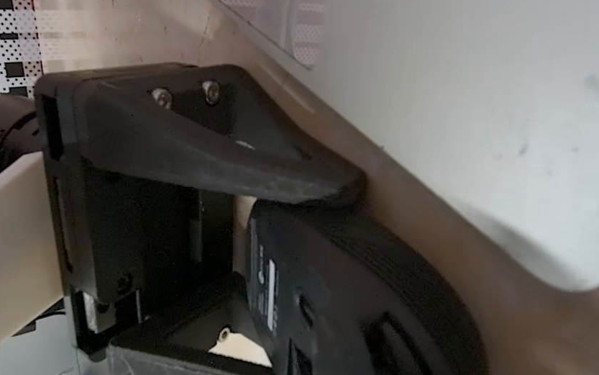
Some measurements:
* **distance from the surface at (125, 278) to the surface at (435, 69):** 11.9 cm
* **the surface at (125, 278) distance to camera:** 16.2 cm
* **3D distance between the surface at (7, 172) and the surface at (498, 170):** 14.0 cm
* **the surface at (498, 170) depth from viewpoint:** 9.0 cm
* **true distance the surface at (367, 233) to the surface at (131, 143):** 6.9 cm
